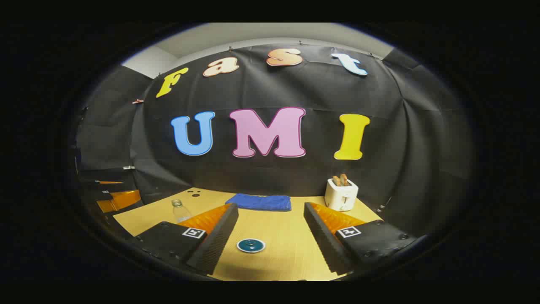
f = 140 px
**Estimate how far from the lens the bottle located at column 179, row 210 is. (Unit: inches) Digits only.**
12.1

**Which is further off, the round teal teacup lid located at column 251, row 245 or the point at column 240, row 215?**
point at column 240, row 215

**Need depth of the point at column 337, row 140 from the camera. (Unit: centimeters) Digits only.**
64.2

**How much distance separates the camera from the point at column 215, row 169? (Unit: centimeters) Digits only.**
78.3

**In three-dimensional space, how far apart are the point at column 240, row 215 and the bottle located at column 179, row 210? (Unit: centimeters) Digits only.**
36.1

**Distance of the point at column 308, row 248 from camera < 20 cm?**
no

